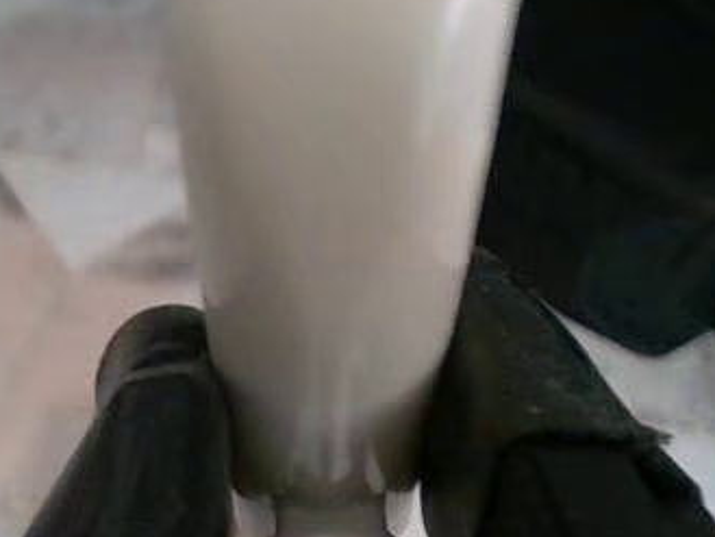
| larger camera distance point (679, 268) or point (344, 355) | point (679, 268) |
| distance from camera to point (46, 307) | 37.3 inches |
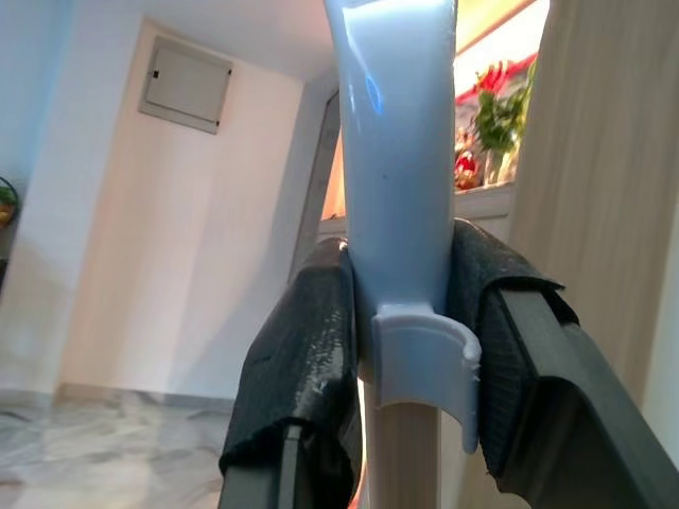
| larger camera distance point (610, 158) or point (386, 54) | point (610, 158) |
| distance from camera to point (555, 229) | 35.2 inches |
